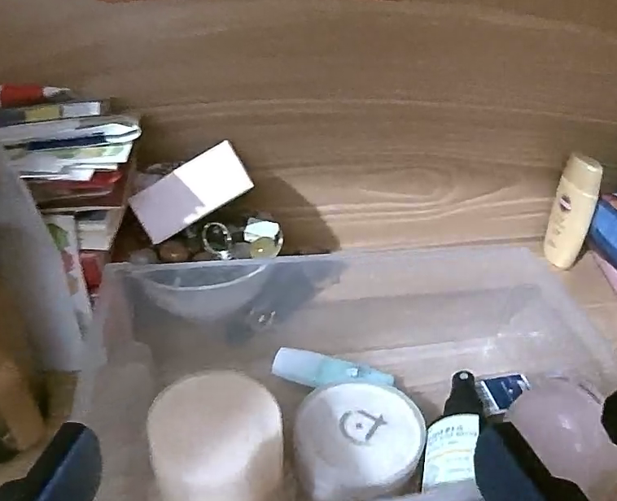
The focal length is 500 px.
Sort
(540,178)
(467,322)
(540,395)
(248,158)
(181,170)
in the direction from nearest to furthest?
(540,395)
(181,170)
(467,322)
(248,158)
(540,178)

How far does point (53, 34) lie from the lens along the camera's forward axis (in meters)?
0.285

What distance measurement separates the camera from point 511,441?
0.097 metres

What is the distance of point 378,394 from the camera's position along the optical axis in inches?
9.73

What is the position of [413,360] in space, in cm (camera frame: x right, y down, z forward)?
(6.9, 7.1, 31.5)

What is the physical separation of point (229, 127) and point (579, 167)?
284mm

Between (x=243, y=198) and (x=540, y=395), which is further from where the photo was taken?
(x=243, y=198)

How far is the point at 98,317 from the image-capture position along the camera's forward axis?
0.724 ft

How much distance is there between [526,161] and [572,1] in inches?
5.98

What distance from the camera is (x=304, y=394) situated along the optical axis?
28.7 centimetres

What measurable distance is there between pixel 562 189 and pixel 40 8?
433mm

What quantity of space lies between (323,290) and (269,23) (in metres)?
0.184

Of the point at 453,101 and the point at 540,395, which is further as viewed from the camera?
the point at 453,101

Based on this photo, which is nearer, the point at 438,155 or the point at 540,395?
the point at 540,395

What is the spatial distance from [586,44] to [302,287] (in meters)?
0.326

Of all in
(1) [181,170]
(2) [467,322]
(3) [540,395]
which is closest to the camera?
(3) [540,395]

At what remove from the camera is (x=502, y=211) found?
43.4 cm

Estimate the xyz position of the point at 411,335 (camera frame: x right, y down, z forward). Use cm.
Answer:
(6.9, 5.6, 32.6)

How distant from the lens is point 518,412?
21.5 centimetres

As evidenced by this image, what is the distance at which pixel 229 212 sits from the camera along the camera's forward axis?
33.7cm

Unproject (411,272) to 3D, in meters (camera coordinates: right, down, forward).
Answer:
(0.061, 0.012, 0.292)

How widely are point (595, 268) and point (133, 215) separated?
40.3cm

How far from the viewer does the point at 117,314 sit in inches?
9.60
